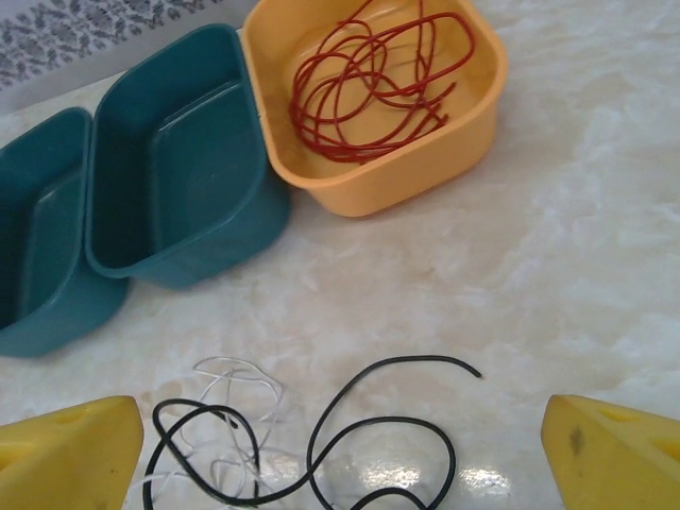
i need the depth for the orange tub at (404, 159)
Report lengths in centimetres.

Approximately 25.2cm.

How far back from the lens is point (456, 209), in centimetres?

Approximately 29.2cm.

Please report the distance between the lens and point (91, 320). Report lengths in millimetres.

Approximately 351mm.

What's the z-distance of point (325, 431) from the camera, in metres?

Approximately 0.262m.

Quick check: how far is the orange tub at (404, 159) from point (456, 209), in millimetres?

Approximately 64mm.

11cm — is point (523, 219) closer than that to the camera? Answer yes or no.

No.

